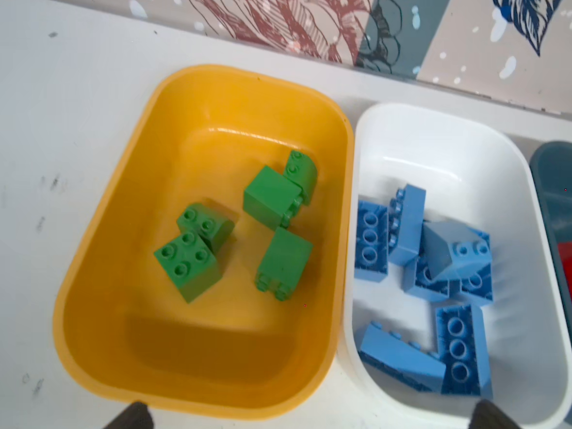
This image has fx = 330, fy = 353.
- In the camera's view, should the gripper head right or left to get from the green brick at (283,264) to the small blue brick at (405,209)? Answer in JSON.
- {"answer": "right"}
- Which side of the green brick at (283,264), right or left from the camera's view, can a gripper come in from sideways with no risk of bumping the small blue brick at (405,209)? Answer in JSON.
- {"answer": "left"}
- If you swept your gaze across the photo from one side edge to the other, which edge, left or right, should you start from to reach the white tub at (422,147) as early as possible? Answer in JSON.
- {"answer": "right"}
